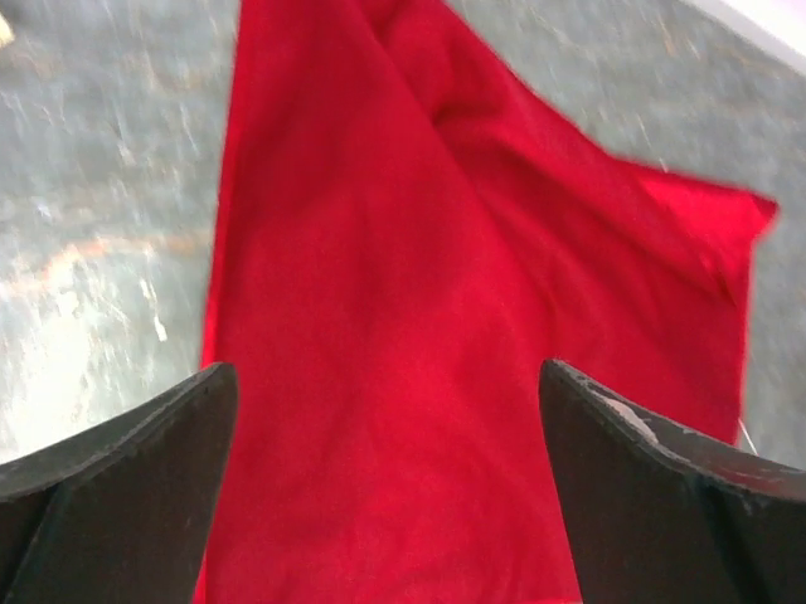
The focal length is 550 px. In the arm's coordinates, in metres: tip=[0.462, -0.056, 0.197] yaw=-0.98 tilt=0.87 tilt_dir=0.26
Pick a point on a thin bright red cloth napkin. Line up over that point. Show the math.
Thin bright red cloth napkin: pixel (448, 251)
Going straight down, the gripper lands at: (275, 313)
Offset right in the picture ≈ 0.113 m
Offset up in the picture ≈ 0.036 m
Picture right, in the arm's axes = (cos(yaw), sin(yaw)) = (cos(-0.98), sin(-0.98)) = (0.557, -0.830)
Picture up, in the arm's axes = (-sin(yaw), cos(yaw)) = (0.830, 0.557)
Move = offset right * picture right + offset up * picture up = 0.113 * (0.557, -0.830) + 0.036 * (0.830, 0.557) = (0.093, -0.074) m
Goal = tip + move = (0.462, -0.056) + (0.093, -0.074) = (0.555, -0.130) m
Length of the move = sqrt(0.093^2 + (-0.074)^2) = 0.119 m
Already lined up (within 0.02 m)? 0.119 >= 0.02, so no
